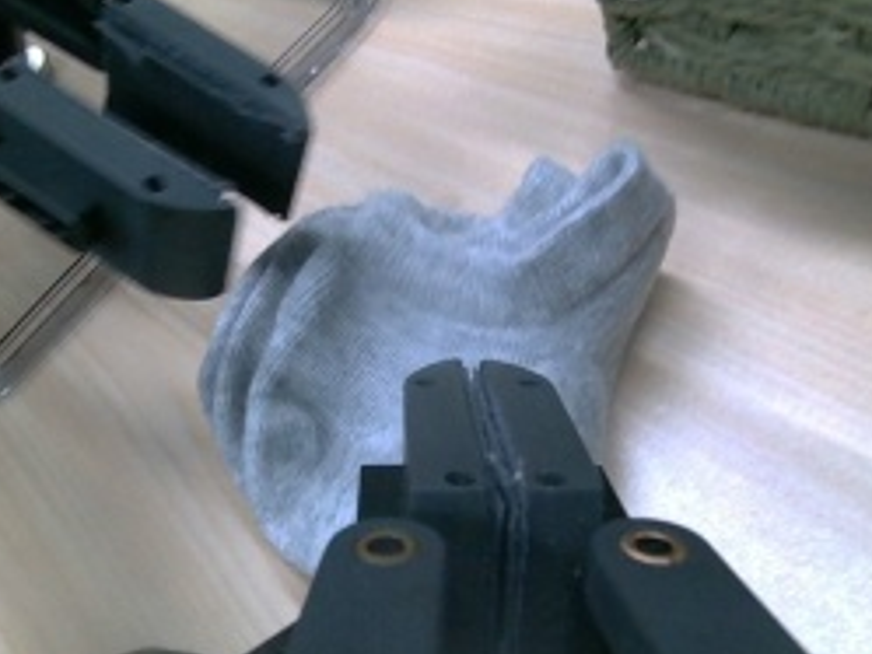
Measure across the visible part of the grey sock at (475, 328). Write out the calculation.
Physical size ≈ 8.7 cm
Endpoints: (215, 429), (663, 256)
Apparent size = sqrt((663 - 215)^2 + (429 - 256)^2) = 480 px
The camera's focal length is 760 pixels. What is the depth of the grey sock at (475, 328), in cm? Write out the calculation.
Distance from the camera = focal length * physical size / apparent size = 760 * 8.7 / 480 = 13.8 cm
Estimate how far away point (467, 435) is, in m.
0.084
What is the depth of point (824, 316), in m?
0.135
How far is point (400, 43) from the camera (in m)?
0.228
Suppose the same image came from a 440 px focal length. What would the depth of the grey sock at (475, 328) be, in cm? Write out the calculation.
Distance from the camera = focal length * physical size / apparent size = 440 * 8.7 / 480 = 8.0 cm
